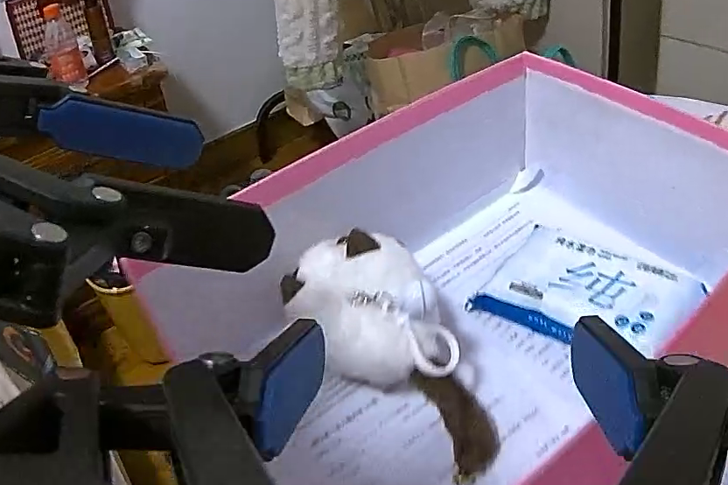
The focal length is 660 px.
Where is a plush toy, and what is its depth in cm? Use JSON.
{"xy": [369, 320], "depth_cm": 31.3}
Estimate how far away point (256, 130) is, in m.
1.785
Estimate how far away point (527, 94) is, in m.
0.444
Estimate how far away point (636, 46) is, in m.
1.279
